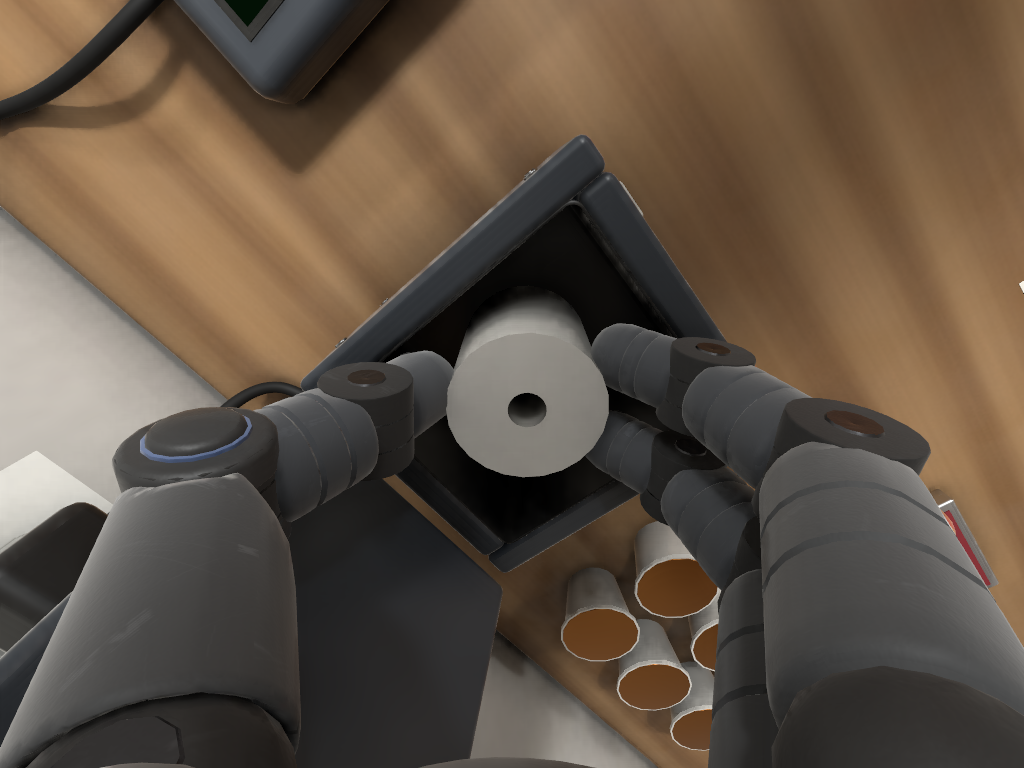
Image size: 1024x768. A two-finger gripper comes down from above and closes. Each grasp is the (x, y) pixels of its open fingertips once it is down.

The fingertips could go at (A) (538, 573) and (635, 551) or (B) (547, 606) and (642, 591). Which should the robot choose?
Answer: B

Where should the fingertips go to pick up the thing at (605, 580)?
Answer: [[546, 577], [642, 610]]

